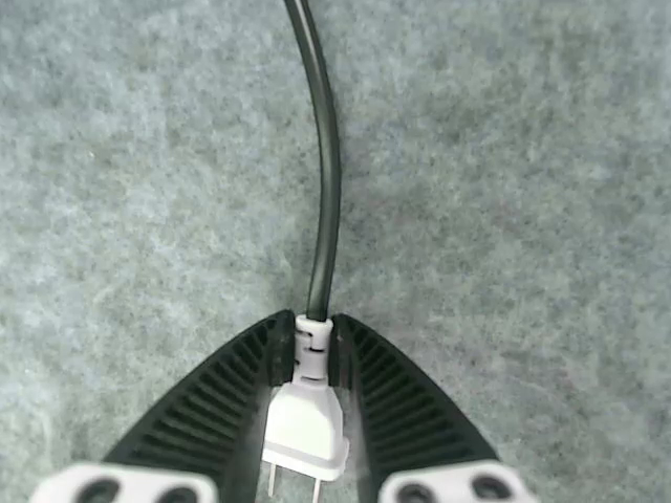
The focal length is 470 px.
> What distance separates the spot at 60,308 from the camera in mm? Reply in plain English.
It's roughly 125 mm from the lens.
> What distance separates the white two-prong plug located at 306,418 from the camera in mm? Reply in plain English.
It's roughly 118 mm from the lens.
> What distance separates the grey carpet located at 127,157 from the camera in mm? Reply in plain English.
It's roughly 118 mm from the lens.
> What distance separates the spot at 117,479 from the camera in mm? Reply in plain English.
It's roughly 69 mm from the lens.
> What distance separates the spot at 364,16 from the camera in mm? Reply in plain English.
It's roughly 111 mm from the lens.
